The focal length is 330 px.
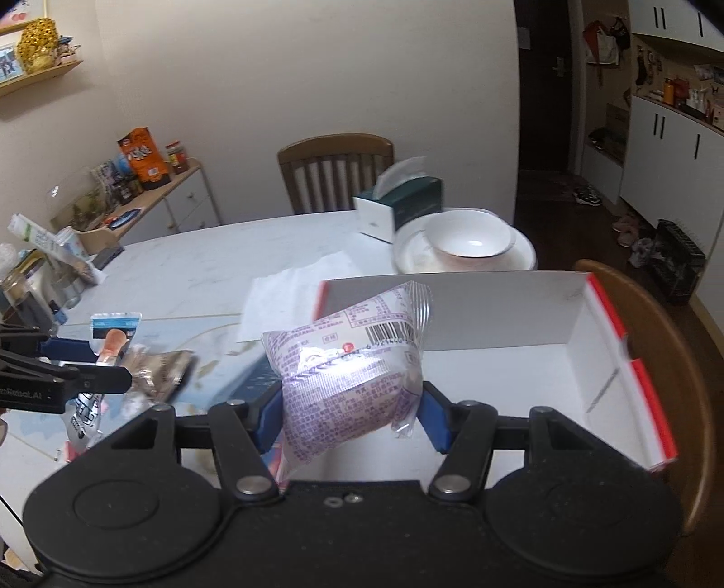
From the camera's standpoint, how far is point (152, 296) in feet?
1.837

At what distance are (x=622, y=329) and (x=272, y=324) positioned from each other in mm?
411

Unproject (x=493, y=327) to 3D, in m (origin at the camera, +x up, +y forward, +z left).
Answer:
(-0.019, 0.343, -0.150)

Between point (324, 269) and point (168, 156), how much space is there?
106.7cm

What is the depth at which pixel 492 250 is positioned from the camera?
1.308 feet

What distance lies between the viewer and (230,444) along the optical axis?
71 millimetres

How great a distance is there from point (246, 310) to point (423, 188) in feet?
1.160

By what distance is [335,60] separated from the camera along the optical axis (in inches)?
37.04

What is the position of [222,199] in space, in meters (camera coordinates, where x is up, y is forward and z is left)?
(0.481, 1.337, 0.572)

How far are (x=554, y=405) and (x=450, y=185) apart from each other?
3.668 feet

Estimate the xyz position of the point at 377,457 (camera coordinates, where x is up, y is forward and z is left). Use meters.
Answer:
(-0.136, 0.289, -0.021)

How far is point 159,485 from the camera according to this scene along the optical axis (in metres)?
0.050

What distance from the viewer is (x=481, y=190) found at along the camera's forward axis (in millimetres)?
1231

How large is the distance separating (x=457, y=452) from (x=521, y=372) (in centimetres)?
31.3

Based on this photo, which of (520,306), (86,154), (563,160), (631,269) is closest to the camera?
(520,306)

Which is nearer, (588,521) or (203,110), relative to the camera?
(588,521)

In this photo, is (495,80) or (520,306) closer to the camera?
(520,306)

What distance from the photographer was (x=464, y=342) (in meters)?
0.362

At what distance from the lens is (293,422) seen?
12.3cm

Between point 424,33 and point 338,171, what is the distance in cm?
62.9

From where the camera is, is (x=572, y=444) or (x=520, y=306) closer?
(x=572, y=444)

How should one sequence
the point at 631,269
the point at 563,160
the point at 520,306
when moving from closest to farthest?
the point at 520,306 < the point at 631,269 < the point at 563,160

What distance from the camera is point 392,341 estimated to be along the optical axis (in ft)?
0.421
